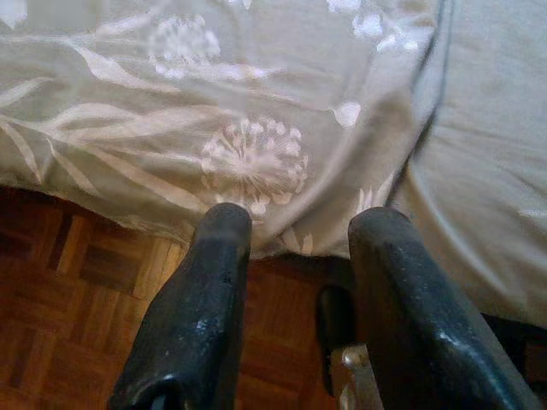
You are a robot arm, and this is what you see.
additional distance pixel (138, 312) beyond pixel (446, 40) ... 44.4 centimetres
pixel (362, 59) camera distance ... 26.0 centimetres
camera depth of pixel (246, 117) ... 26.9 centimetres
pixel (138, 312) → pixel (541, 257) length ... 67.9 centimetres
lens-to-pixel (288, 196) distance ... 26.6 centimetres
